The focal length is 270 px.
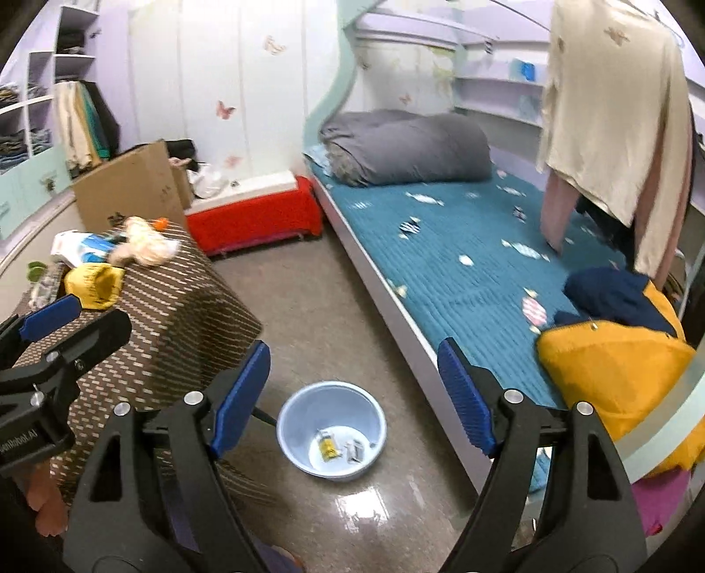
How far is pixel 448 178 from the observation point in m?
1.270

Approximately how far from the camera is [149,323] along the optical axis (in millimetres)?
212

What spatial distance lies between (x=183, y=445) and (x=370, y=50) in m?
1.971

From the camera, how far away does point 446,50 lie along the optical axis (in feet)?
4.662

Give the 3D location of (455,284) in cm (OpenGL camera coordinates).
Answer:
(25.3, -3.2, -65.3)

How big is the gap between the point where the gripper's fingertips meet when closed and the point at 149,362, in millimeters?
197

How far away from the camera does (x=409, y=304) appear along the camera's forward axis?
625mm

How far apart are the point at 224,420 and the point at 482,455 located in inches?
18.76

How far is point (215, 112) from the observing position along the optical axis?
1.301 meters

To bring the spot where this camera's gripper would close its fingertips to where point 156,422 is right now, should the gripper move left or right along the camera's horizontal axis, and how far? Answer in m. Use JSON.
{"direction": "left", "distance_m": 0.063}

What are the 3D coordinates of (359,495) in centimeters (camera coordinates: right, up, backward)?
(1.4, -63.5, -57.8)

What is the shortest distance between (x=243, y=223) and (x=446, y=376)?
1536 mm

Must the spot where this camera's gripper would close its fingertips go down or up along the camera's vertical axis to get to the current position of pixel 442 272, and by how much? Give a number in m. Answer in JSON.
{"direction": "up", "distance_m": 0.035}

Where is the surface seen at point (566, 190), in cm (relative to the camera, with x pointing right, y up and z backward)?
(60.3, 23.0, -57.4)

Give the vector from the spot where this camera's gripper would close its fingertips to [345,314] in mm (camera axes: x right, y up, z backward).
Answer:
(-41, -149, -1042)

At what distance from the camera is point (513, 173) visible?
145.5 cm

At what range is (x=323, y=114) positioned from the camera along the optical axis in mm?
1515

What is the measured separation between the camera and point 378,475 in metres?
0.626

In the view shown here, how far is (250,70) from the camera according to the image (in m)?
1.221

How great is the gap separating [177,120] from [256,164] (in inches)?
24.93

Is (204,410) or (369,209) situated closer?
(204,410)

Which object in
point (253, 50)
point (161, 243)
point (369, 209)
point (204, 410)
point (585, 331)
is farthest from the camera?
point (253, 50)

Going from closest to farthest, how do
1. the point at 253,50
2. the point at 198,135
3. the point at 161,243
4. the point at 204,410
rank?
the point at 204,410 < the point at 161,243 < the point at 253,50 < the point at 198,135

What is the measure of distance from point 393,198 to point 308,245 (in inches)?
27.52

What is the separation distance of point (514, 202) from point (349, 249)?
816mm

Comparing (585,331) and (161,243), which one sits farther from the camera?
(585,331)
